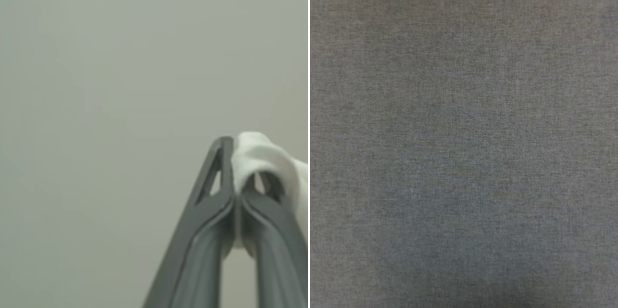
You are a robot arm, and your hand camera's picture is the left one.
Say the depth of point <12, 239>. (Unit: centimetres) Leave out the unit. 40
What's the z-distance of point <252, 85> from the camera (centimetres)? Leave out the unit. 31
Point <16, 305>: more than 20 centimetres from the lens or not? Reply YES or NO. YES
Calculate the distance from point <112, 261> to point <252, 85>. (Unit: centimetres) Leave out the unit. 22
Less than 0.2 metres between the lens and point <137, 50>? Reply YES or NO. NO
